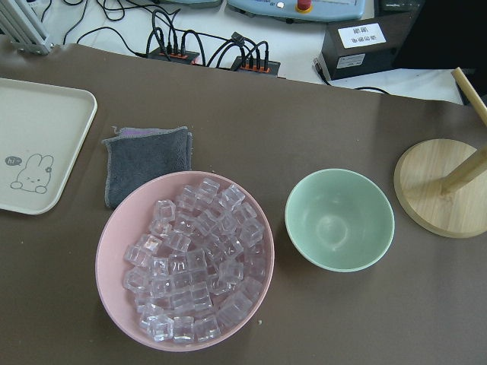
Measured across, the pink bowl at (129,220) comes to 0.197 m.
